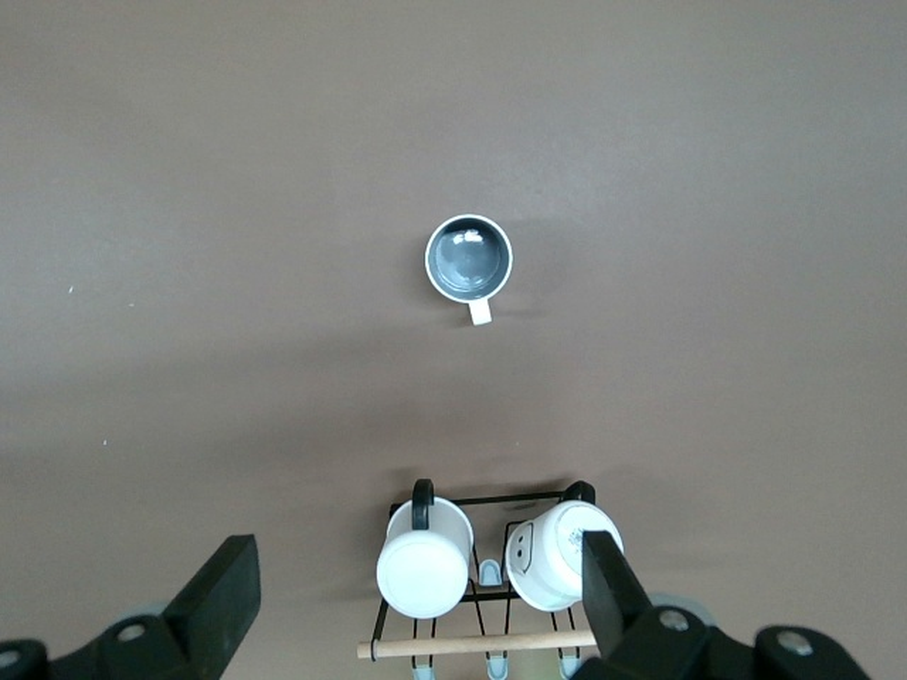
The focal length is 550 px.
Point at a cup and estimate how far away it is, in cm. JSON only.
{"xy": [423, 563], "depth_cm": 49.9}
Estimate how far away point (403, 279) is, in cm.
61.6
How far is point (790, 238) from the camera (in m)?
0.595
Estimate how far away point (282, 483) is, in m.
0.661
